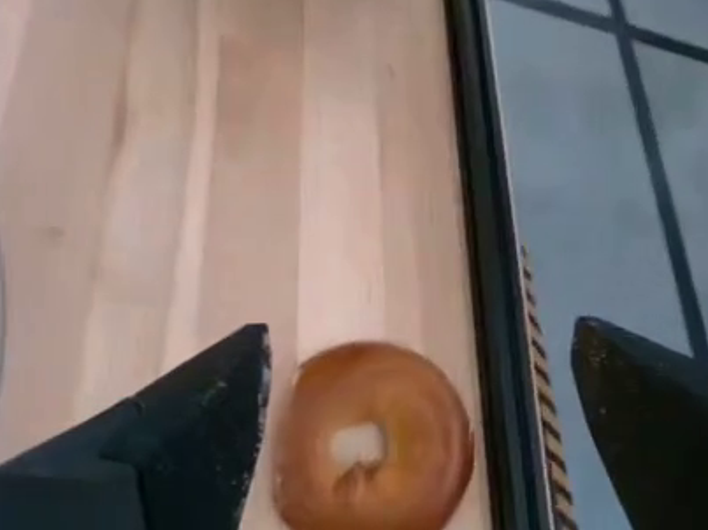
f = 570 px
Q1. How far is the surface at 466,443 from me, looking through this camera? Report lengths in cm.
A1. 28cm

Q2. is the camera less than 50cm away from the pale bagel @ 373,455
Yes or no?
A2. Yes

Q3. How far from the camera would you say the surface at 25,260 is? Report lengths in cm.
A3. 25cm

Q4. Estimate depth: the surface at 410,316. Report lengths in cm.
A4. 31cm

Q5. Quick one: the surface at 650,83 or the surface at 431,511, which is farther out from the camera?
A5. The surface at 650,83

